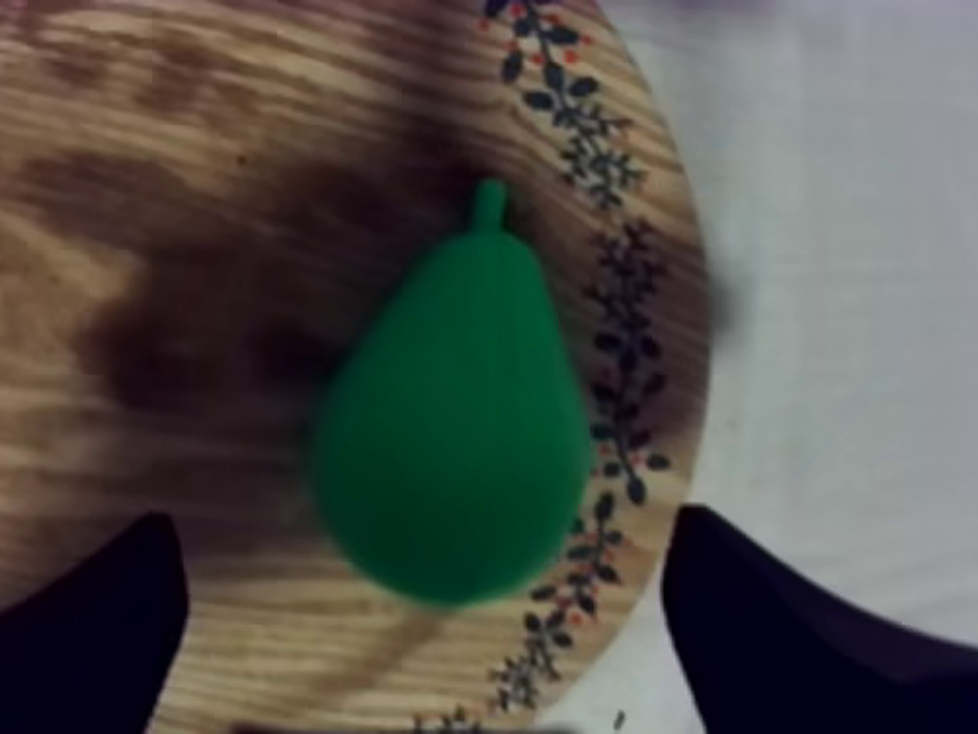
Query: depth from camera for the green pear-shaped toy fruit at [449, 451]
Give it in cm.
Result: 14.7cm.
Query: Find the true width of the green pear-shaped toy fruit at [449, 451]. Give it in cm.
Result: About 5.4cm.
